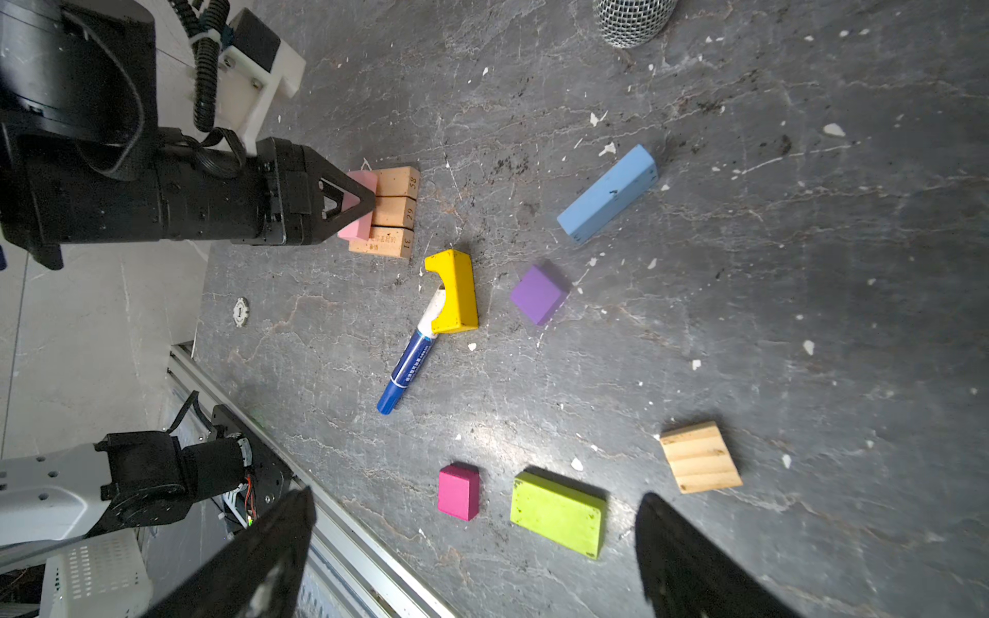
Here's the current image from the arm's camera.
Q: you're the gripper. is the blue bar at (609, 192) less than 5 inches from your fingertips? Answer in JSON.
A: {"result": false}
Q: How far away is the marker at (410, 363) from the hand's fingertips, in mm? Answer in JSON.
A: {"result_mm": 211}
